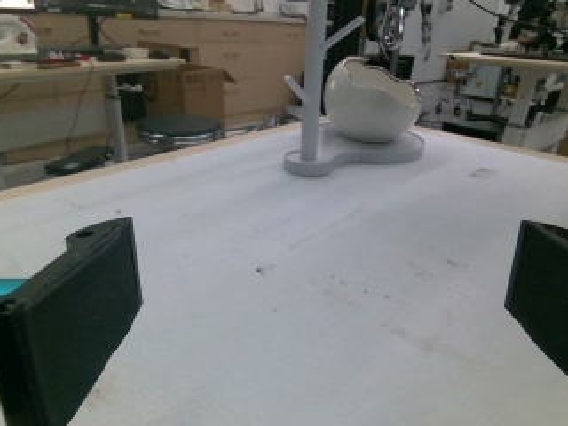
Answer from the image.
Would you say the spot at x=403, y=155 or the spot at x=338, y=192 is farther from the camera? the spot at x=403, y=155
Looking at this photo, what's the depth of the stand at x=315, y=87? 42.2 cm
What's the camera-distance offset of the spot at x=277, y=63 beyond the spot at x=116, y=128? 139.2 cm
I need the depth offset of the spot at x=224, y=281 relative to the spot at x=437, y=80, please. -437.8 cm
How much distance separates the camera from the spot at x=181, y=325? 22.2 cm
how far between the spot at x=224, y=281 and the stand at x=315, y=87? 25.5 cm
